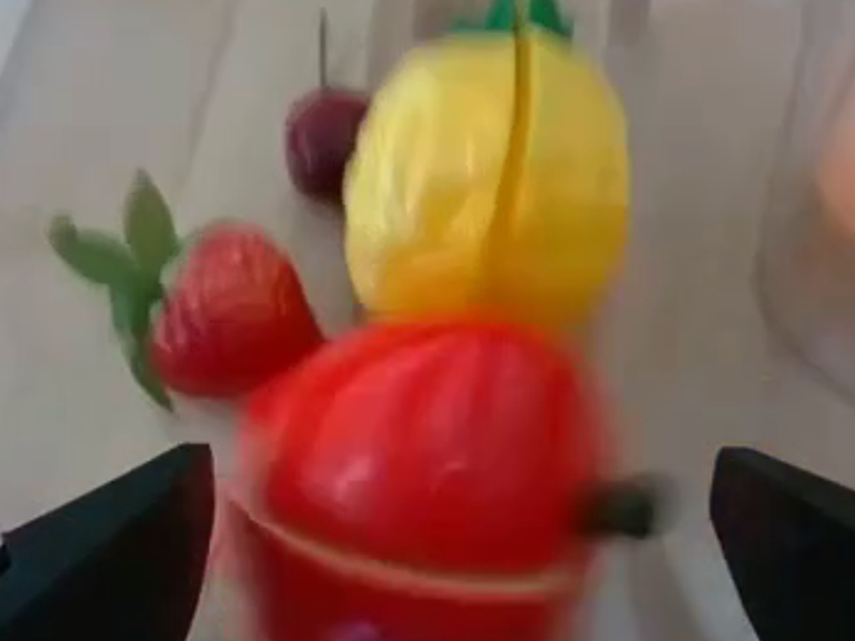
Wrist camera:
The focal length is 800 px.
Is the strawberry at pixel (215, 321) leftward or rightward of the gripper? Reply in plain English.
My answer: left.
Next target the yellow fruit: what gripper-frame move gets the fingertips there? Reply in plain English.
That's 4 millimeters right, 38 millimeters up and 26 millimeters forward.
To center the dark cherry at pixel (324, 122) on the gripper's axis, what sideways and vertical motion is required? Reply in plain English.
To line the gripper up with the dark cherry at pixel (324, 122) in its own frame, it should move 24 millimeters left and 42 millimeters up.
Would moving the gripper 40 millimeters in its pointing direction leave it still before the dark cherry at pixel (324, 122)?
Yes.
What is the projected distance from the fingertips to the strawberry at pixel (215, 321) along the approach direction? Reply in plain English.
About 31 millimeters.
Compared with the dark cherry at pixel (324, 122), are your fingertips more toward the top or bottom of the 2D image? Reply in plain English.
The fingertips are nearer the bottom of the 2D image than the dark cherry at pixel (324, 122).
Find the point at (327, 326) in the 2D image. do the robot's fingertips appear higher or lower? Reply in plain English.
The robot's fingertips are lower in the 2D image.
